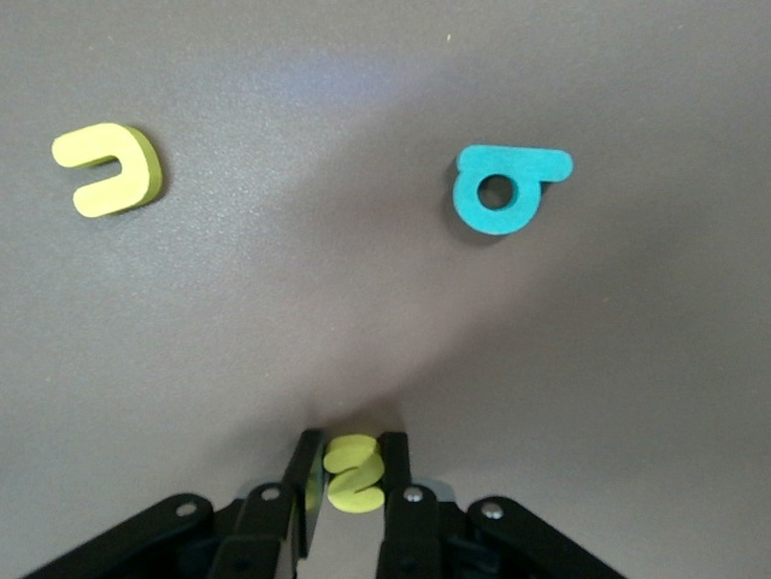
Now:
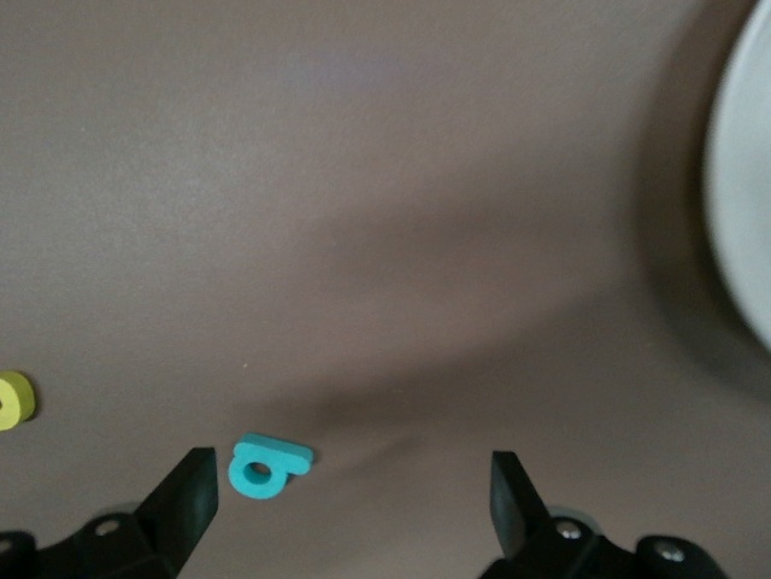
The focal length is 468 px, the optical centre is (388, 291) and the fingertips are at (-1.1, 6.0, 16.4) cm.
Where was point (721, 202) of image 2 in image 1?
out of view
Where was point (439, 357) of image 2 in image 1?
out of view
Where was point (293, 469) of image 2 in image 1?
[549, 174]
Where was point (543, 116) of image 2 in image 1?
out of view
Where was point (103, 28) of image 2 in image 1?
out of view
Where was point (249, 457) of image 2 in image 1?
[484, 169]
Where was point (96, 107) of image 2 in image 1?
out of view
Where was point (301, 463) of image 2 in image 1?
[561, 161]
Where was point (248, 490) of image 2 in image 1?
[487, 222]
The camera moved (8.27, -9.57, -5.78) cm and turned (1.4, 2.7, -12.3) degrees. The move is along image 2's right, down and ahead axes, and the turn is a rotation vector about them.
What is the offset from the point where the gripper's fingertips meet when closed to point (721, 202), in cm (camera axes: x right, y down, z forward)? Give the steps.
Same point in image 1: out of view, so can't triangulate
Depth by eye: about 15.6 cm
Right of the camera = (x - centre x) * depth / focal length = (721 - 388) * 15.6 / 468 = 11.1 cm
Down from the camera = (y - centre y) * depth / focal length = (202 - 291) * 15.6 / 468 = -3.0 cm
Offset = (right, down, depth) - fingertips = (11.1, -3.0, 15.6) - (-1.1, 6.0, 16.4) = (12.2, -9.0, -0.8) cm
Between the fingers? no
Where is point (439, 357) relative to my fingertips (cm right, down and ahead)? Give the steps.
Same point in image 1: out of view, so can't triangulate
Depth by eye: about 19.1 cm
Right of the camera = (x - centre x) * depth / focal length = (439 - 388) * 19.1 / 468 = 2.1 cm
Down from the camera = (y - centre y) * depth / focal length = (357 - 291) * 19.1 / 468 = 2.7 cm
Offset = (right, down, depth) - fingertips = (2.1, 2.7, 19.1) - (-1.1, 6.0, 16.4) = (3.2, -3.3, 2.7) cm
Between the fingers? no
